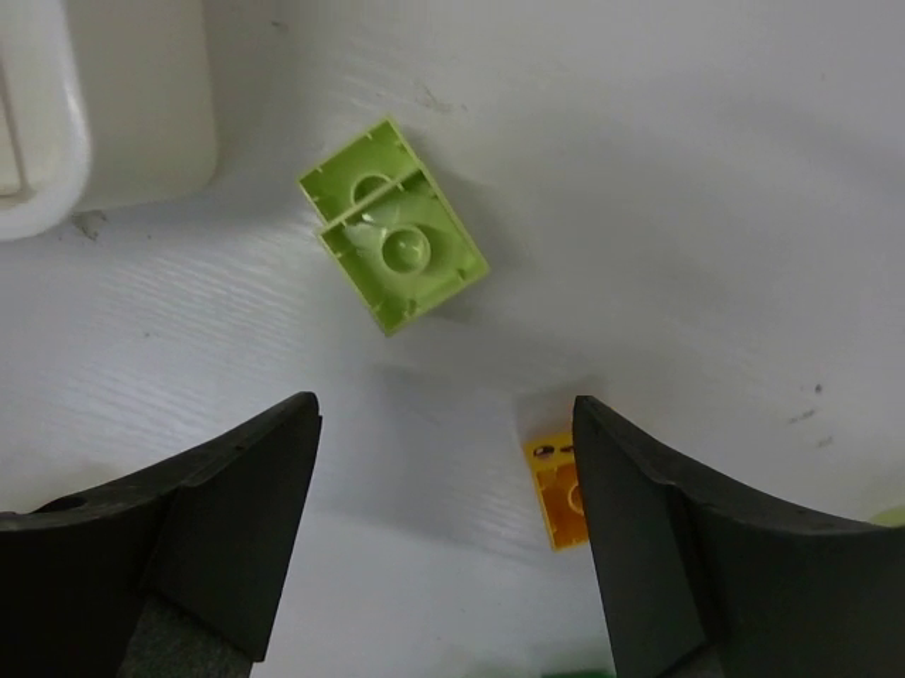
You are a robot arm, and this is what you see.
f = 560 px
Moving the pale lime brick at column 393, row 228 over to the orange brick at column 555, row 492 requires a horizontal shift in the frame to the right.
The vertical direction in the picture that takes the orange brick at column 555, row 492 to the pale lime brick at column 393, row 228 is up.
